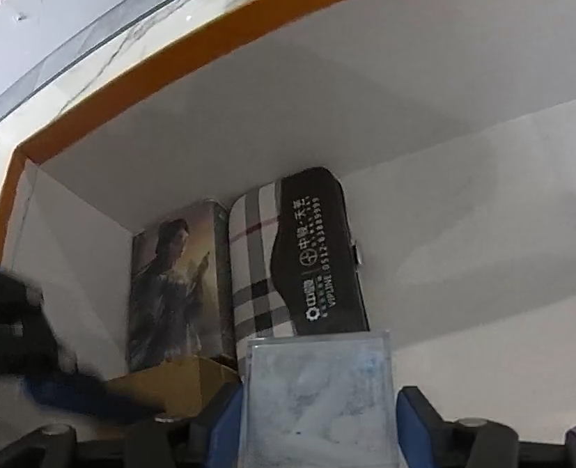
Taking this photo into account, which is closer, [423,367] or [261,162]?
[423,367]

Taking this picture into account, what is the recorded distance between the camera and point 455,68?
0.692 ft

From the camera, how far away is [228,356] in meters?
0.23

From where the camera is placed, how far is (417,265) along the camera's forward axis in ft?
0.75

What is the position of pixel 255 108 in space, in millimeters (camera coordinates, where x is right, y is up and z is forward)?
(-14, 55, 226)

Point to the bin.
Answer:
[574,306]

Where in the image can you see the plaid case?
(292, 260)

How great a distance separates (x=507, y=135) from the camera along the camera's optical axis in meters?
0.23

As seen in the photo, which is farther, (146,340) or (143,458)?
(146,340)

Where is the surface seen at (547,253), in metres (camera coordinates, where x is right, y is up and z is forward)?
(0.108, -0.007, 0.201)

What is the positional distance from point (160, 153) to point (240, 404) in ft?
0.49

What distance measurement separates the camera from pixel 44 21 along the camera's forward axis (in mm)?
1658

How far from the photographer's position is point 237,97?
0.721 ft

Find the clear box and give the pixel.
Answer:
(317, 411)

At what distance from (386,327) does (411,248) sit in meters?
0.04

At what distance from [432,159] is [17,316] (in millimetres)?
197

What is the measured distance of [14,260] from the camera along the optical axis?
0.689 ft

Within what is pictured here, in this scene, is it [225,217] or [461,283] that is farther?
[225,217]

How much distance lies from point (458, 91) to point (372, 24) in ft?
0.19

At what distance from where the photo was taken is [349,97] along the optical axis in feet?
0.73
